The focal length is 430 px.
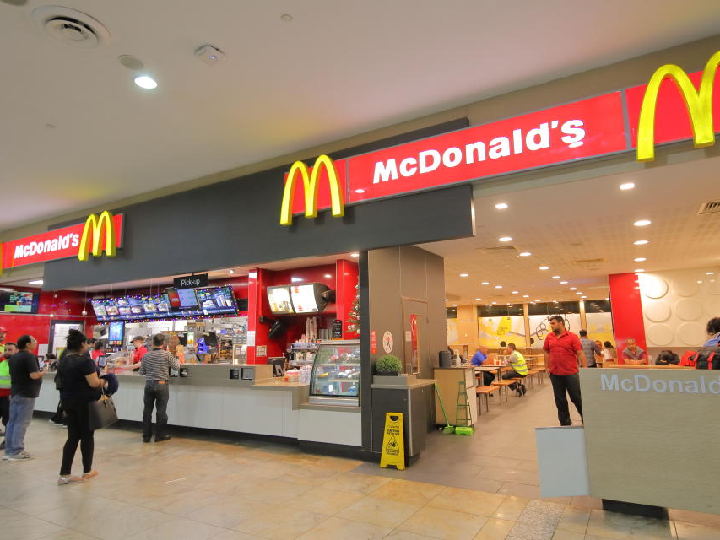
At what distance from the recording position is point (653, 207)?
5.16 metres

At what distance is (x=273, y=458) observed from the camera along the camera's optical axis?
5.52 metres

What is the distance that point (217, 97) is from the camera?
4.50m

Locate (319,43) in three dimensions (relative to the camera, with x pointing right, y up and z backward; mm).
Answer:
(-342, 1922, -3686)

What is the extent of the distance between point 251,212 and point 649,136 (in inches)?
180

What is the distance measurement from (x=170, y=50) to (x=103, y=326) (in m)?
10.7

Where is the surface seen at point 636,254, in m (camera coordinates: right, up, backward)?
(5.57, 0.32, -8.63)

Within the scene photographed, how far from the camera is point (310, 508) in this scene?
3.87m

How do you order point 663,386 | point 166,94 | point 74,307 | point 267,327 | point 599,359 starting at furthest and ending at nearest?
1. point 599,359
2. point 74,307
3. point 267,327
4. point 166,94
5. point 663,386

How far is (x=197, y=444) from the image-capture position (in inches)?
251

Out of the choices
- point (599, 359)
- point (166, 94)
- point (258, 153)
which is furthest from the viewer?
point (599, 359)

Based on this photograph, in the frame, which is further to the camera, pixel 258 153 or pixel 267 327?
pixel 267 327

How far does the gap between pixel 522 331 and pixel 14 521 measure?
19.8m

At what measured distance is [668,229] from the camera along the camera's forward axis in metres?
6.69

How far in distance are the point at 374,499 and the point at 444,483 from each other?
86 cm

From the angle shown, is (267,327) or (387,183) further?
(267,327)

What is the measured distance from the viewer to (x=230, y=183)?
6.24 metres

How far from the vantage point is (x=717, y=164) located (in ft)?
12.3

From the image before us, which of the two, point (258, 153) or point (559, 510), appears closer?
point (559, 510)

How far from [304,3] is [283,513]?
413 centimetres

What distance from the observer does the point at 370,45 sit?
12.2ft

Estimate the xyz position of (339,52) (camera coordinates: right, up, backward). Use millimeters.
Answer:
(-176, 1907, -3810)

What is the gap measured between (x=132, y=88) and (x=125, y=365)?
567 centimetres
